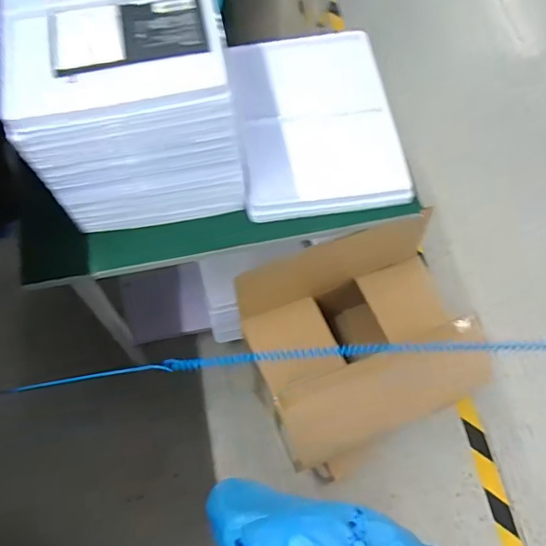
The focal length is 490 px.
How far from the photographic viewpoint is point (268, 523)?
0.451 m

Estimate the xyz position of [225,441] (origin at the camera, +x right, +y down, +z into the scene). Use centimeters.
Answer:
(-10.2, 37.5, 103.7)

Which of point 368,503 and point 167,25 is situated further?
point 368,503

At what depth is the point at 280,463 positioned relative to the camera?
982 millimetres

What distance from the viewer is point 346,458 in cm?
100.6

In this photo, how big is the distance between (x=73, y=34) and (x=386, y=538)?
642mm

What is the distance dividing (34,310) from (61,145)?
0.648 metres

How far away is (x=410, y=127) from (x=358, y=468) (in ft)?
3.368

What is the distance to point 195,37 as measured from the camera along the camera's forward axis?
23.51 inches

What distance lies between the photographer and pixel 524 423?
1071 millimetres

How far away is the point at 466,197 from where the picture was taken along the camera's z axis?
57.26 inches

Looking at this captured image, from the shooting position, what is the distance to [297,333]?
83.5 cm

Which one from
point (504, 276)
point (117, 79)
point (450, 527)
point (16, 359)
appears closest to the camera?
point (117, 79)

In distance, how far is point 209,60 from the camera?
0.577m

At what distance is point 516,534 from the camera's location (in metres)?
0.964

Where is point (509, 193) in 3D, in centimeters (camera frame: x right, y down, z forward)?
(66.5, -21.1, 139.3)

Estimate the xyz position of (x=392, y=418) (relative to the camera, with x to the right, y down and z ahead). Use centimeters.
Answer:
(27.2, 33.3, 106.1)

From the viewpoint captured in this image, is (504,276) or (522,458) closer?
(522,458)

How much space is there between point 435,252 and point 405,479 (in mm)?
607

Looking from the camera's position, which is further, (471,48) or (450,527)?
(471,48)

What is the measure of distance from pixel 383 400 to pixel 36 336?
2.633ft

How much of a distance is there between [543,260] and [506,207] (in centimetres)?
18.0

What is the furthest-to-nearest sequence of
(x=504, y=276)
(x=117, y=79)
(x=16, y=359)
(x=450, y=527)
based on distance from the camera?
(x=504, y=276), (x=16, y=359), (x=450, y=527), (x=117, y=79)
